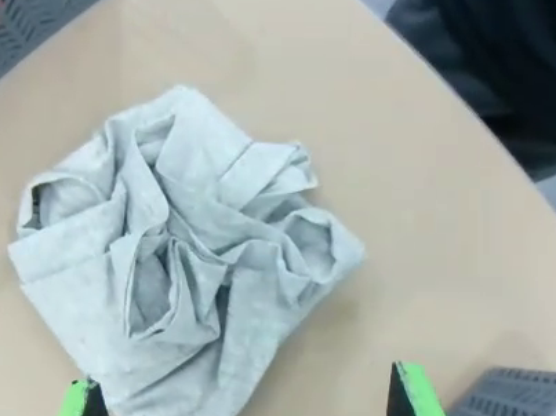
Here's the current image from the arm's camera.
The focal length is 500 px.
The physical width of the grey garment @ [171, 251] comes out to 215 millimeters.
